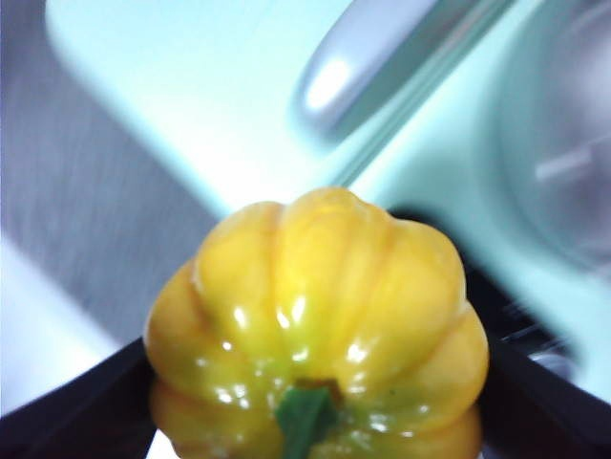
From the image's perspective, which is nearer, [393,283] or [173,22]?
[393,283]

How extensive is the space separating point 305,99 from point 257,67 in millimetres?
47

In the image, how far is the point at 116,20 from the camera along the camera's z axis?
19.8 cm

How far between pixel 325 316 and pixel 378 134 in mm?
136

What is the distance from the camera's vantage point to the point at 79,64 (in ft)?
0.675

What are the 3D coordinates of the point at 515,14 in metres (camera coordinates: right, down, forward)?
(0.091, -0.096, 0.194)

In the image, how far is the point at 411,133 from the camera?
21.6 centimetres

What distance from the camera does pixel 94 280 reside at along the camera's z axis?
0.310m

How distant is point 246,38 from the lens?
188mm

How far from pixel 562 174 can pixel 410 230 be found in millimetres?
149

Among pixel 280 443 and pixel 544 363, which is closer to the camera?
pixel 280 443

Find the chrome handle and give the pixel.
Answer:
(383, 56)

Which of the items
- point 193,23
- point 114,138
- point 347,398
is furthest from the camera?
point 114,138

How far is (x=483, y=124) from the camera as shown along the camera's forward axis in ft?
0.686

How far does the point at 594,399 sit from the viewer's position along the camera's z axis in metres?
0.078

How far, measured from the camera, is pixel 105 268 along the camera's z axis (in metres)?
0.308

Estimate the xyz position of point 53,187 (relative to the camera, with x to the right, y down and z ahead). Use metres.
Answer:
(-0.184, -0.029, 0.307)
